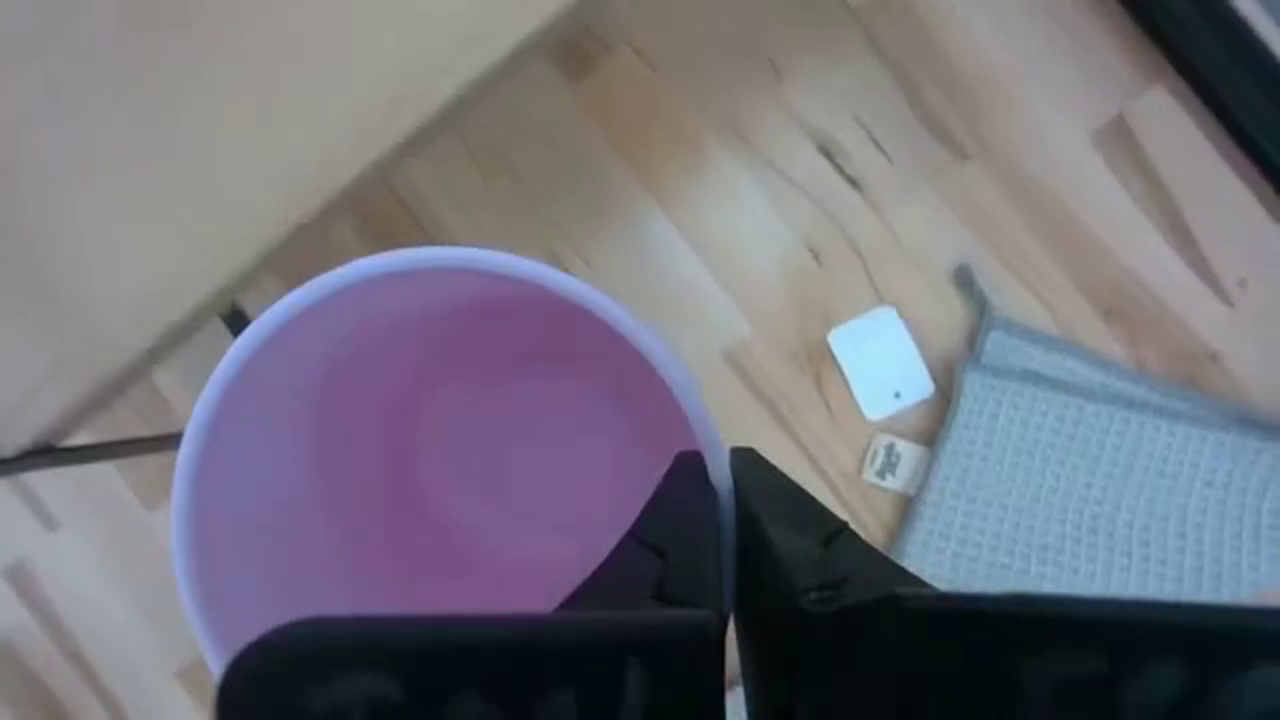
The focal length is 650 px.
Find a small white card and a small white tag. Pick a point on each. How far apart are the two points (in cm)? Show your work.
Small white card: at (873, 347), depth: about 31.1 cm
Small white tag: at (895, 463), depth: about 30.6 cm
Offset across the image: about 5.6 cm
Depth offset = 31.1 - 30.6 = 0.5 cm
Distance = sqrt(offset across the image^2 + depth offset^2) = sqrt(5.6^2 + 0.5^2) = 5.6 cm
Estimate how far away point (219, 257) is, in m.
0.180
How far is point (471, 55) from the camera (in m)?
0.174
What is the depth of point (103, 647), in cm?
34.2
